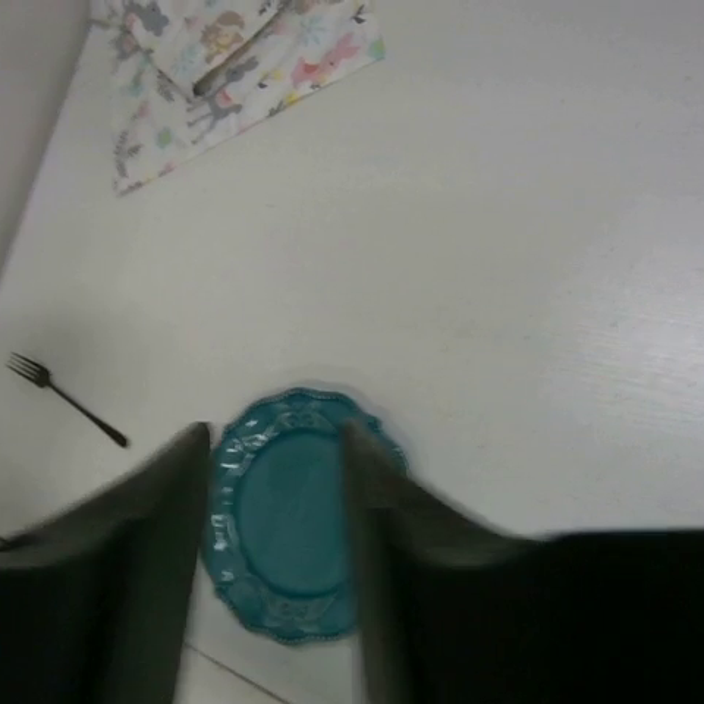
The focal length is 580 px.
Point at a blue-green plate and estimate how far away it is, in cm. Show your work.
Position in the image: (292, 530)
Opposite edges: (254, 633), (332, 391)
Size in the image = √((332 − 254)² + (633 − 391)²) = 254 px
True size ≈ 20.6 cm
Depth = focal length × true size ÷ size in the image = 580 × 20.6 ÷ 254 = 47.0 cm
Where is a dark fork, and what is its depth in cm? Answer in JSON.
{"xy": [65, 398], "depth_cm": 66.1}
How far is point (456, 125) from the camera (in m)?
0.514
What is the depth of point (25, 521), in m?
0.647
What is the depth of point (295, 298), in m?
0.549
